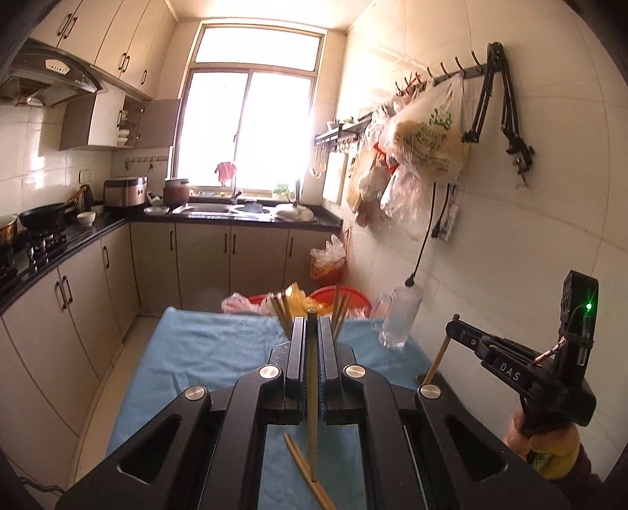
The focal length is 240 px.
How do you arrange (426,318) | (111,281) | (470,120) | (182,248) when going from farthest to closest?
1. (182,248)
2. (111,281)
3. (426,318)
4. (470,120)

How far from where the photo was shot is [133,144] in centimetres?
145.7

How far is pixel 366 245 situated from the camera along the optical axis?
4.053ft

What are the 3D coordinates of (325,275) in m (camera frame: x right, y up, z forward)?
(0.078, -0.081, 1.417)

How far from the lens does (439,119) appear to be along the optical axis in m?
0.505

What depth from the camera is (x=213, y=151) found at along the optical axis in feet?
5.893

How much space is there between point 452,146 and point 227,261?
4.579 ft

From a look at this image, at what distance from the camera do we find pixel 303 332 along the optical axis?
111mm

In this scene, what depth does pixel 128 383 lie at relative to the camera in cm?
93.6

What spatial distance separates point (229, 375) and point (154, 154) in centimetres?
197.2

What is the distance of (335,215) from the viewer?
1705mm

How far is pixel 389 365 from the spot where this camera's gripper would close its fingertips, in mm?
504

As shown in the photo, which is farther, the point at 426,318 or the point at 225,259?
the point at 225,259

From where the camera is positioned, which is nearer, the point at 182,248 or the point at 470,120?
the point at 470,120

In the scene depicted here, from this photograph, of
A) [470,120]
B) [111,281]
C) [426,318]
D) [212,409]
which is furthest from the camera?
[111,281]

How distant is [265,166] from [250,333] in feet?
5.601

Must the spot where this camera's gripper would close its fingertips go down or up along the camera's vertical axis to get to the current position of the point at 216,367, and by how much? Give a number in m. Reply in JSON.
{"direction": "down", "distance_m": 0.190}

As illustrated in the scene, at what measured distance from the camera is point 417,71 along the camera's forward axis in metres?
0.706

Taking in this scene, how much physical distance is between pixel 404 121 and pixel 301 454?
788 millimetres

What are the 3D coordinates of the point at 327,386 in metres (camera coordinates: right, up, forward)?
(0.005, -0.044, 0.077)

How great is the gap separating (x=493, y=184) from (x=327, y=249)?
992 mm

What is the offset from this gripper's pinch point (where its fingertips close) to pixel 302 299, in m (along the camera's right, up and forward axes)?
(-0.040, -0.125, 0.888)

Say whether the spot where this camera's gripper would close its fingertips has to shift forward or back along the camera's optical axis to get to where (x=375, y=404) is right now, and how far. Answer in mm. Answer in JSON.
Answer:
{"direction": "back", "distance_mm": 66}

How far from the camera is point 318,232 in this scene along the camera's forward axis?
5.172 ft

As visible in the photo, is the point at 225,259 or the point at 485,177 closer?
the point at 485,177

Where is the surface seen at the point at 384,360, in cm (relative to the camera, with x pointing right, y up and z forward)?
(18.1, -25.0, 55.4)

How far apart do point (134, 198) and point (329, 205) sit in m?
1.433
